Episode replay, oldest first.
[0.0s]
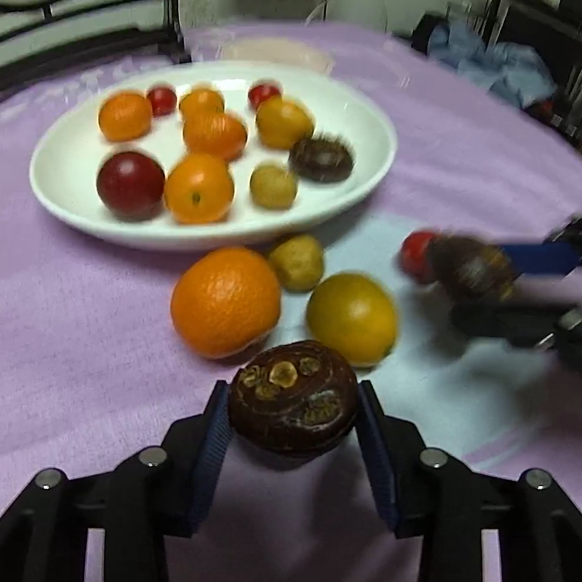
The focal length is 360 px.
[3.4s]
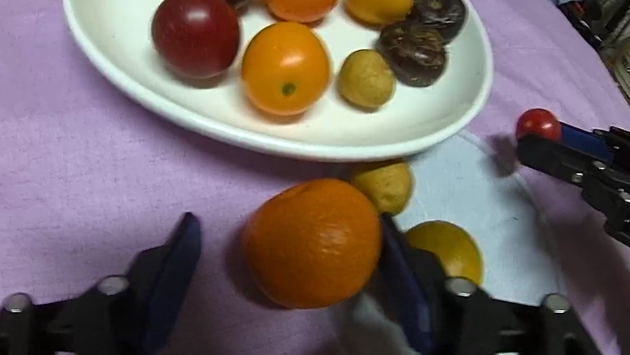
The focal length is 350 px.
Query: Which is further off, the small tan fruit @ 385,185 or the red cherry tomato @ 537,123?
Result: The red cherry tomato
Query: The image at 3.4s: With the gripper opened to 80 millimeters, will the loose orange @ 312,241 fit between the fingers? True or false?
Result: True
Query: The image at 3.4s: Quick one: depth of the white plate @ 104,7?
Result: 156 millimeters
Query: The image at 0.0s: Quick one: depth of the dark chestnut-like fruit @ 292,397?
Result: 104 millimeters
